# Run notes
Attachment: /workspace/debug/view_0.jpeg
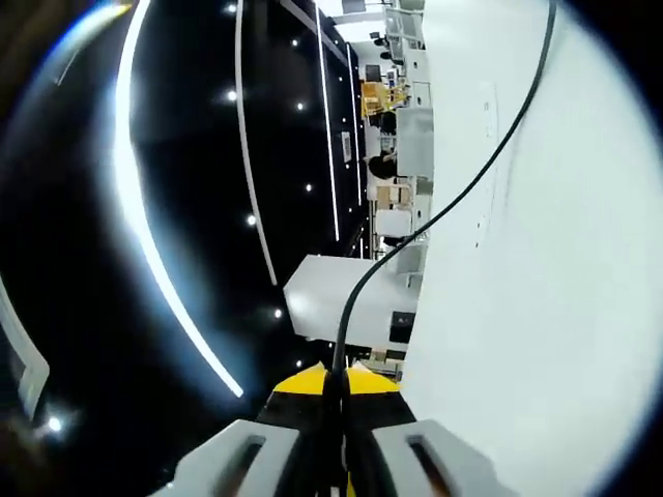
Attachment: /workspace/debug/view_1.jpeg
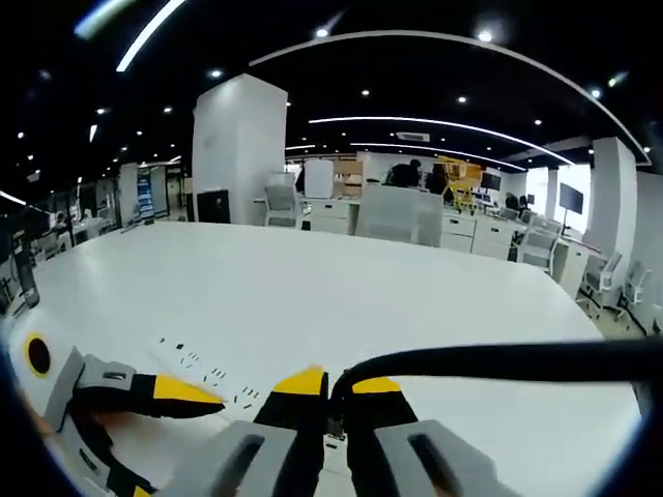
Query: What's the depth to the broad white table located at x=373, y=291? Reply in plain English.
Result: Looks like 0.36 meters.
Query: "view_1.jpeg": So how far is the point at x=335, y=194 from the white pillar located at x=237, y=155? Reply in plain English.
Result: Close to 1.29 meters.
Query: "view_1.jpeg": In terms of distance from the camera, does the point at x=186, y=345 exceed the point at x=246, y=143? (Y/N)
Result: N
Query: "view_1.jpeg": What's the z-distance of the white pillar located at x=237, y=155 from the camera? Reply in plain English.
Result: The white pillar located at x=237, y=155 sits about 2.22 meters away.
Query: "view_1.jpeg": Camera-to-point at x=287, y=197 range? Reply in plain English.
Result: It's about 2.21 meters away.
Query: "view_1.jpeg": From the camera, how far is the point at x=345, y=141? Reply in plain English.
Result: Around 4.75 meters.
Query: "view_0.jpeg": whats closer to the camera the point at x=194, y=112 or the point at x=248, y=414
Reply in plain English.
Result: I'd say the point at x=194, y=112.
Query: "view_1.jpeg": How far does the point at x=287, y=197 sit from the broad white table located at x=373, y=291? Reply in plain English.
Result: They're about 2.07 meters apart.
